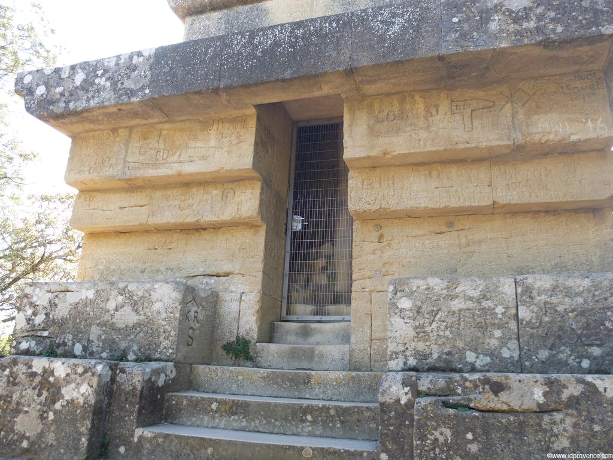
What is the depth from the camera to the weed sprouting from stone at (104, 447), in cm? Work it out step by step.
Opposite edges: (106, 437), (103, 459)
Actual span across the view ≈ 15.1 cm
Span in the image = √((106 − 103)² + (459 − 437)²) = 22 px
Focal length ≈ 450 px
Depth = focal length × actual span / span in the image = 450 × 15.1 / 22 = 308.9 cm
